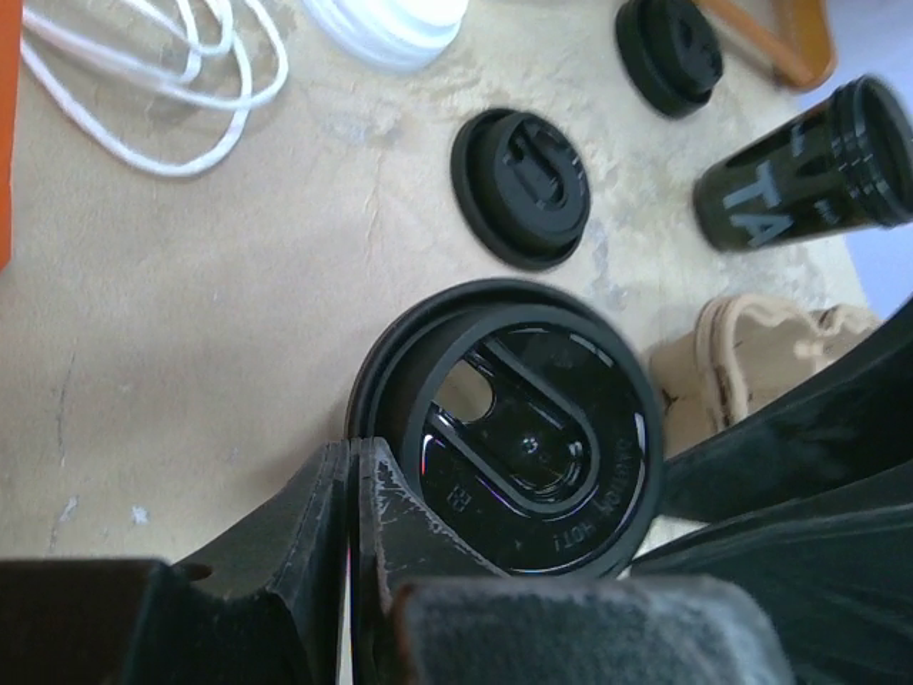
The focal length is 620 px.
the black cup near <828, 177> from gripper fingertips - 34.6 cm
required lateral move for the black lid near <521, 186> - right
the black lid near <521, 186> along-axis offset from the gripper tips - 18.2 cm
